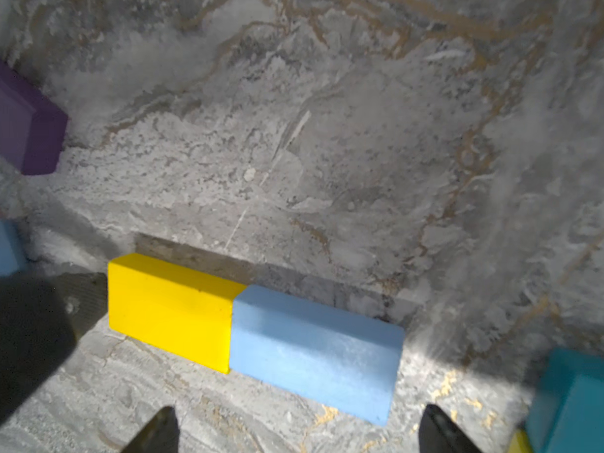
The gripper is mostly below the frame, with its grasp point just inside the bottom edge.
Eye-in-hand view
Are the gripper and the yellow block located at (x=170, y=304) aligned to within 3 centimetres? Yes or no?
no
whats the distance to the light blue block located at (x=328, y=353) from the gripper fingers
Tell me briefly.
approx 2.2 centimetres
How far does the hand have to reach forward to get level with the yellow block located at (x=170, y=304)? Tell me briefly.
4.0 centimetres from the fingertips.
